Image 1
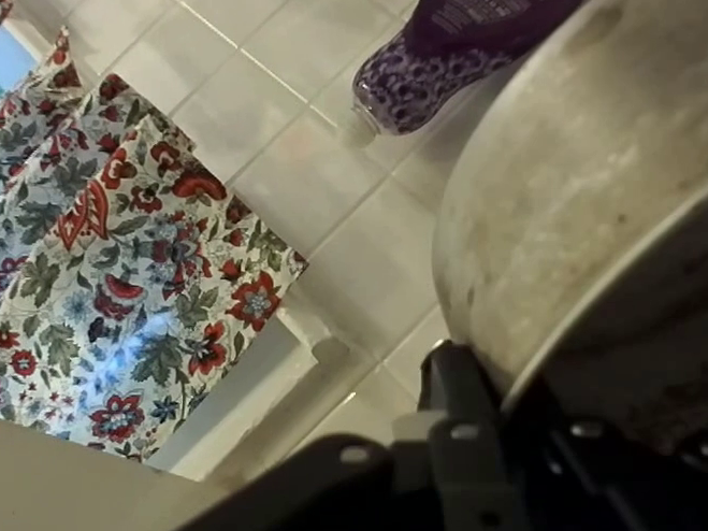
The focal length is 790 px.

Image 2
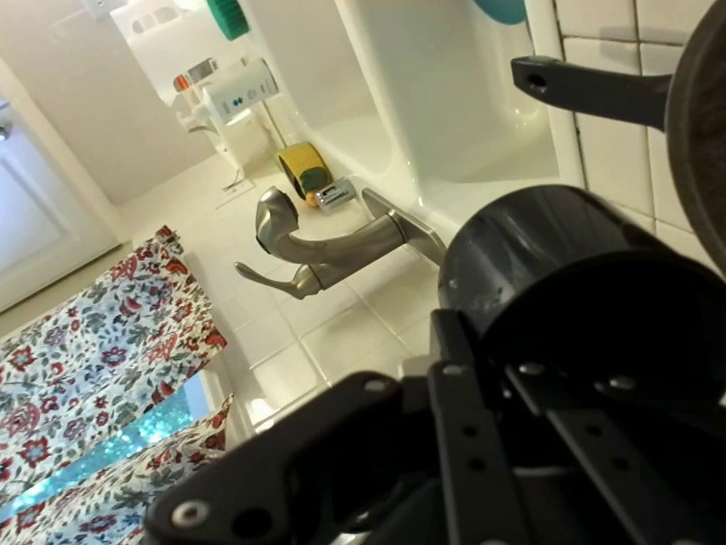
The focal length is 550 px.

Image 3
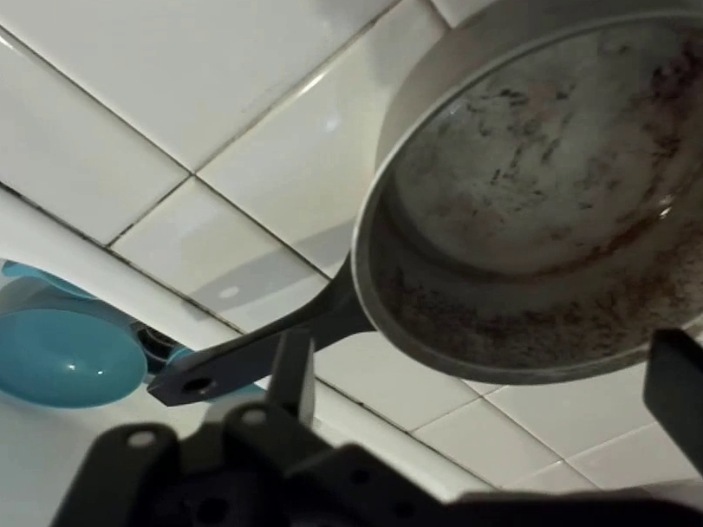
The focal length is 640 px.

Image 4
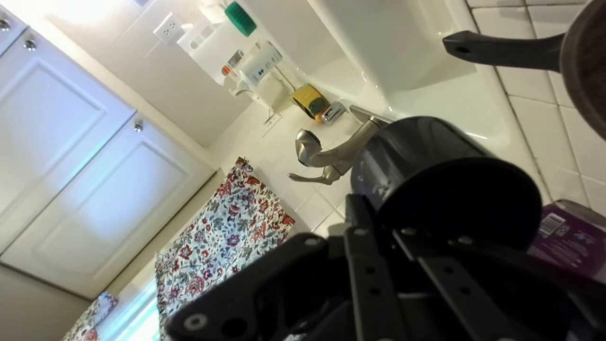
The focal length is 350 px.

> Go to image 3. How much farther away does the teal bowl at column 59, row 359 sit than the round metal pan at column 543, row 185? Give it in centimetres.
31.8cm.
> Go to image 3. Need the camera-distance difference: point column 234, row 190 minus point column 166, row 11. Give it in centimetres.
5.2cm.
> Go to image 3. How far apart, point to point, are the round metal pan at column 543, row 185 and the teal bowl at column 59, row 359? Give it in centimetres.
48.6cm.
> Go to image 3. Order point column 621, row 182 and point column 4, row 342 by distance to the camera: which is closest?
Point column 621, row 182.
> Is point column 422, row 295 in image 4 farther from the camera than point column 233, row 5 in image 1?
No.
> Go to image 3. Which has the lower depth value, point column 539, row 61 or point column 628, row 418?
Point column 539, row 61.
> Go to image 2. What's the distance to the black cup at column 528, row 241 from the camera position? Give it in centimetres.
15.6cm.
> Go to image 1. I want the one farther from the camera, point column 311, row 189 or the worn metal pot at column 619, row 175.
Point column 311, row 189.
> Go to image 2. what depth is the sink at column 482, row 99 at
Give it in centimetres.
76.8cm.
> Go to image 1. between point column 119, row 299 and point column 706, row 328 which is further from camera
Point column 119, row 299.
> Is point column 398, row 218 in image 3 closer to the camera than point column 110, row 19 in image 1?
Yes.
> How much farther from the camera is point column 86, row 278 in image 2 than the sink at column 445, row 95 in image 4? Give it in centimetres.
60.8cm.
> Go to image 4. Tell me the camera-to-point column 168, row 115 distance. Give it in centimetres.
149.3cm.
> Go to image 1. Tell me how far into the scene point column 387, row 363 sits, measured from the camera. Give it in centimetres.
57.1cm.
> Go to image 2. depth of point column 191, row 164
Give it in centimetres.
156.6cm.
